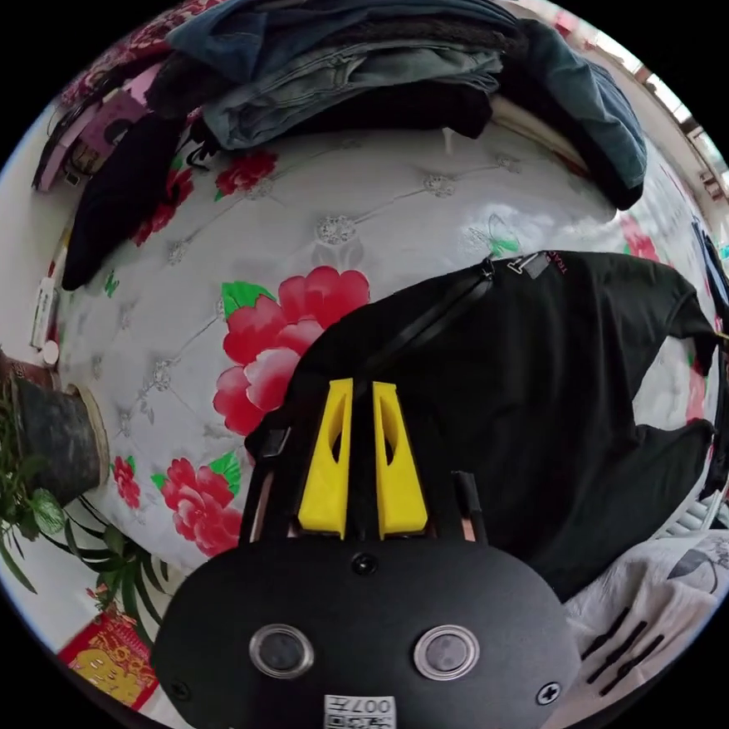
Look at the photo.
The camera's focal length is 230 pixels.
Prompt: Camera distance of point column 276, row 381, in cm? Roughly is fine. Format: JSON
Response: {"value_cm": 18}

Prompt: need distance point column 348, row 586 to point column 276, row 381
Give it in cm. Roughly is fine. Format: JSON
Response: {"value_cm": 16}

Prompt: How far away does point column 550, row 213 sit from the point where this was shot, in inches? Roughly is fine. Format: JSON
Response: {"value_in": 7}

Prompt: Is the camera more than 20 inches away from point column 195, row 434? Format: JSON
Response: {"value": false}

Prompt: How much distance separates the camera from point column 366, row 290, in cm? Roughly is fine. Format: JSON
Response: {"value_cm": 18}

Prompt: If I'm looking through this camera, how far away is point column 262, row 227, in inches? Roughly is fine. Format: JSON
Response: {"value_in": 7}

